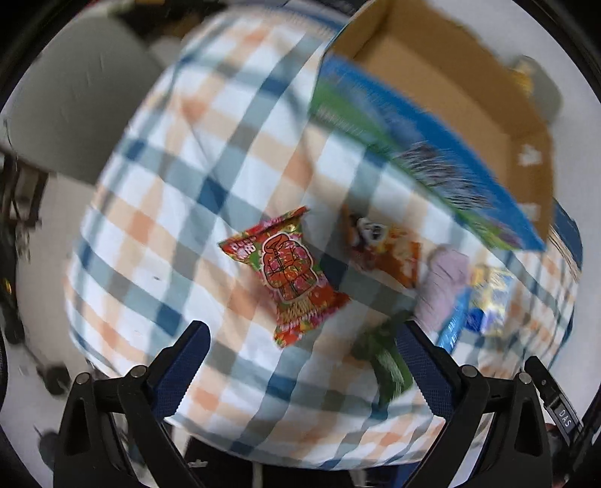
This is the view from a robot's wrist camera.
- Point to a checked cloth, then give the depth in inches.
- column 210, row 158, 8.1 in
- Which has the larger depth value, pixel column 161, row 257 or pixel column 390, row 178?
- Pixel column 390, row 178.
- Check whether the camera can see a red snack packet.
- Yes.
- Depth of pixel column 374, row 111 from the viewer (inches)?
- 5.8 in.
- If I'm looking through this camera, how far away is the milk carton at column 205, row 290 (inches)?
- I don't see the milk carton anywhere in the frame.
